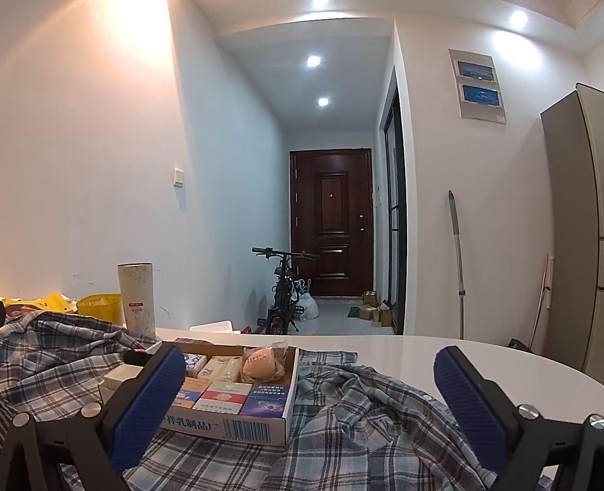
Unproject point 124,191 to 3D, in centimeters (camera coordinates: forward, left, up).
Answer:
(106.6, 74.0, 23.4)

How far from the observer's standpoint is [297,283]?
9.906 feet

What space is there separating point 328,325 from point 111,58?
9.727ft

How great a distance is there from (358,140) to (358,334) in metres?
2.806

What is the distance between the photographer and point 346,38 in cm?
183.7

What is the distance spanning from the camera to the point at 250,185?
2667 millimetres

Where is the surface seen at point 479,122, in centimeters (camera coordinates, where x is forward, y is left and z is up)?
(142.1, -104.3, 74.6)

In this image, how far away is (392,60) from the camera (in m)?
1.829

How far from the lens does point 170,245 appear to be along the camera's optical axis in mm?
1422

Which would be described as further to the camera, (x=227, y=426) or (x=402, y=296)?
(x=402, y=296)

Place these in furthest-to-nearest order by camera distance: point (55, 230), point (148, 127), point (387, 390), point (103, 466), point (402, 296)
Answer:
point (402, 296), point (148, 127), point (55, 230), point (387, 390), point (103, 466)

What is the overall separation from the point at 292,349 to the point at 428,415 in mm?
230

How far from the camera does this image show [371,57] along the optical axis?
6.848ft

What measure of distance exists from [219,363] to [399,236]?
2460 millimetres

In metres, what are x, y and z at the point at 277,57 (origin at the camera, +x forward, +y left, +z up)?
(2.140, 0.209, 1.601)

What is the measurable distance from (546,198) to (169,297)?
7.441ft

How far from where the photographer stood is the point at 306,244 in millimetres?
4370

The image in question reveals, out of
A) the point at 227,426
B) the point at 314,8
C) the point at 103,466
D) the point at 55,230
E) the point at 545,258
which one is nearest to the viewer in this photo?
the point at 103,466

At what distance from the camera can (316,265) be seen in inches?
171.47

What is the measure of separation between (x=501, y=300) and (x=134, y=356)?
1.770 m

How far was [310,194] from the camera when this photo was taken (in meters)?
4.345

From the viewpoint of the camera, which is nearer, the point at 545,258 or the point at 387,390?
the point at 387,390
